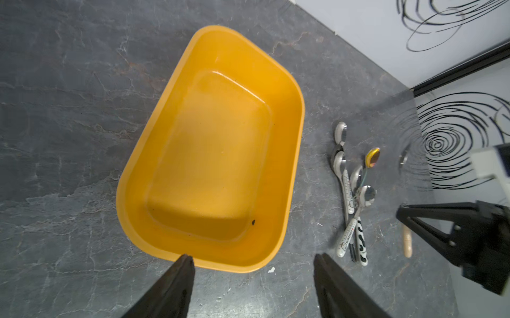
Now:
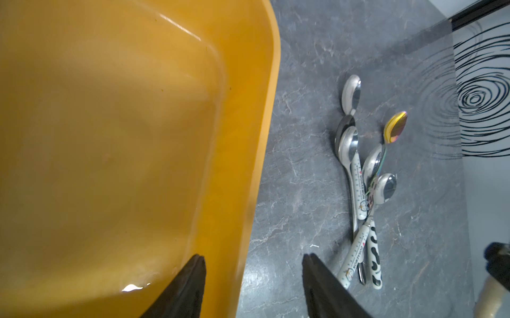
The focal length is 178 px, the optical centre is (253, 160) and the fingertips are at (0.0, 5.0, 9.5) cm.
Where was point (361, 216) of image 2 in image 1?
[350, 211]
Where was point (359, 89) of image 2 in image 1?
[345, 130]
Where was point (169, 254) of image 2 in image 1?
[244, 205]
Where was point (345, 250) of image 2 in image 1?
[340, 233]
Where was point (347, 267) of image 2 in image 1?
[341, 242]
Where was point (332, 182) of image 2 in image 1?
[330, 186]
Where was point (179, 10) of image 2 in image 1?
[254, 87]
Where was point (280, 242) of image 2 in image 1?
[298, 215]
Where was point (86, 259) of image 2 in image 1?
[211, 196]
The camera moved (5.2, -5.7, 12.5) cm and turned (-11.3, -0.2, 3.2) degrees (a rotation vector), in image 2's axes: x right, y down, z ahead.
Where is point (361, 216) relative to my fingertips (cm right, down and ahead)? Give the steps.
Same point in image 1: (350, 211)
Lens distortion: small
Corrected for the turn = (350, 211) rotated by (11.3, 0.2, -3.2) degrees = (349, 169)
Disparity in y = 169 - 216 = -47 px
Pixels from centre = 169 - 160 = 9 px
Depth = (focal length · move down - pixels from centre · move ahead) / disparity = (178 · (-5.7) - 9 · 12.5) / (-47) = (-1014.6 - 112.5) / (-47) = -1127.1 / (-47) = 24.0 cm
Right of the camera ≈ 14.6 cm
Down from the camera ≈ 7.2 cm
From the fingertips = (right, down, depth) - fingertips = (14.6, 7.2, 24.0) - (0.0, 5.0, 9.5) = (14.6, 2.2, 14.5) cm
Would the fingertips close on that exact spot? no
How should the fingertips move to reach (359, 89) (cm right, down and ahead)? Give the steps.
Same point in image 1: (345, 130)
Lens distortion: small
Corrected for the turn = (345, 130) rotated by (11.3, 0.2, -3.2) degrees = (348, 86)
Disparity in x = 348 - 359 = -11 px
Pixels from centre = 348 - 253 = 95 px
Depth = (focal length · move right - pixels from centre · move ahead) / disparity = (178 · 5.2 - 95 · 12.5) / (-11) = (925.6 - 1187.5) / (-11) = -261.9 / (-11) = 23.8 cm
Right of the camera ≈ 14.2 cm
Down from the camera ≈ -9.0 cm
From the fingertips = (right, down, depth) - fingertips = (14.2, -9.0, 23.8) - (0.0, 5.0, 9.5) = (14.2, -14.0, 14.3) cm
Would the fingertips close on that exact spot? no
